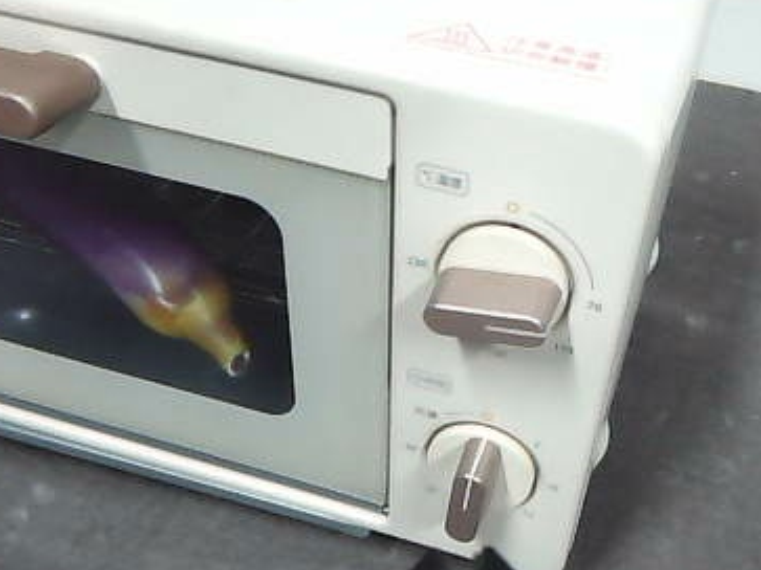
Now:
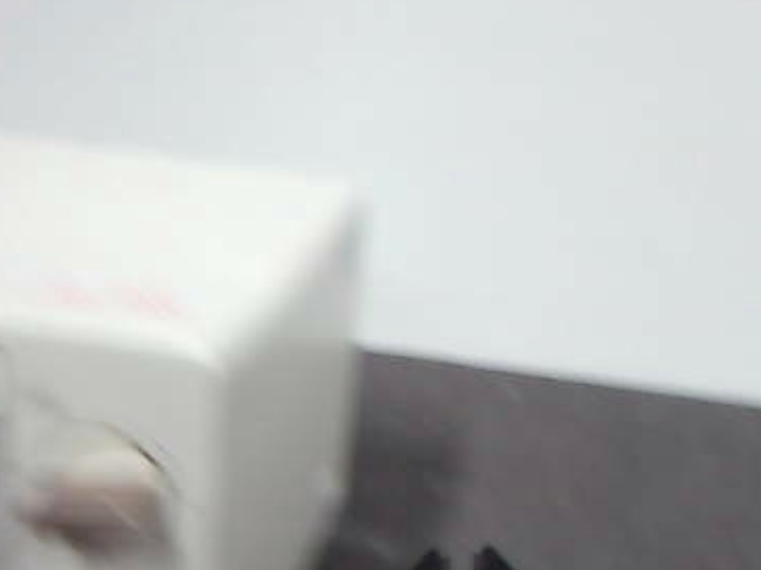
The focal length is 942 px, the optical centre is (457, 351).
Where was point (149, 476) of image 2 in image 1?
[553, 269]
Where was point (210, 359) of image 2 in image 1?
[648, 139]
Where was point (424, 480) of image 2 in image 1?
[732, 240]
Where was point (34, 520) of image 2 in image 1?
[435, 313]
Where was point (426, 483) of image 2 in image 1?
[735, 243]
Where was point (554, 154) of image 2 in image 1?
out of view
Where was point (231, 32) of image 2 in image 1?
out of view
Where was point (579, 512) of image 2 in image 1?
out of view
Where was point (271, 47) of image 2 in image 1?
out of view
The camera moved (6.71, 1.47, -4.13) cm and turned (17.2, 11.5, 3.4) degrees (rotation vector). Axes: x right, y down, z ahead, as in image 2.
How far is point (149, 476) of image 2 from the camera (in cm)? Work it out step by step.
Match in image 1: (553, 269)
Lens distortion: small
With the camera's turn undone = (553, 269) rotated by (-17.2, -11.5, -3.4) degrees = (365, 556)
Disparity in x = 365 - 149 = 216 px
Pixels from centre = 365 - 457 = -92 px
Depth = (focal length * move right - pixels from centre * move ahead) / disparity = (942 * 6.71 - (-92) * (-4.13)) / 216 = (6320.82 - 379.96) / 216 = 5940.86 / 216 = 27.5 cm
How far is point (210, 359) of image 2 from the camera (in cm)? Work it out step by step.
Match in image 1: (648, 139)
Lens distortion: small
With the camera's turn undone = (648, 139) rotated by (-17.2, -11.5, -3.4) degrees = (449, 422)
Disparity in x = 449 - 210 = 239 px
Pixels from centre = 449 - 457 = -8 px
Depth = (focal length * move right - pixels from centre * move ahead) / disparity = (942 * 6.71 - (-8) * (-4.13)) / 239 = (6320.82 - 33.04) / 239 = 6287.78 / 239 = 26.3 cm
